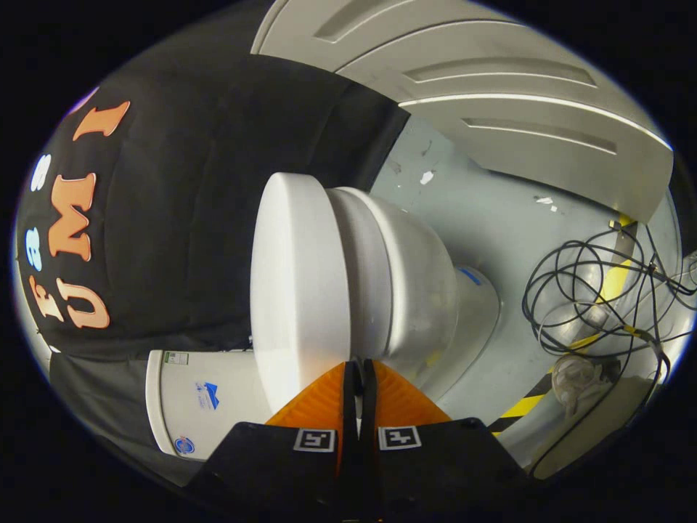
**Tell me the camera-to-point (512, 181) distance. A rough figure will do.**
17 inches from the camera.

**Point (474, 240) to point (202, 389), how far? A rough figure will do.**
30 inches or so.

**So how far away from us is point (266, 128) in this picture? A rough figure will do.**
Depth: 27 inches.

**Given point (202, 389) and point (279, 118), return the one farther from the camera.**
That would be point (279, 118).

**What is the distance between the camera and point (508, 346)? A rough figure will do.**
16 inches, roughly.

